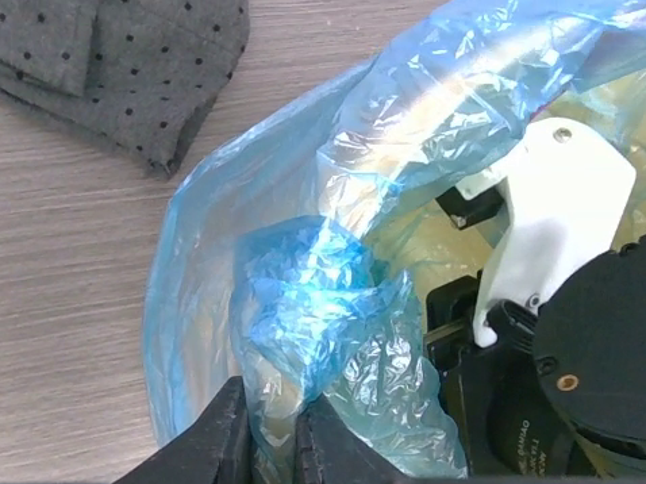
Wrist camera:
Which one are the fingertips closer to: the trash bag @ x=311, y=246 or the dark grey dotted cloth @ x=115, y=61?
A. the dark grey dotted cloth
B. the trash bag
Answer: B. the trash bag
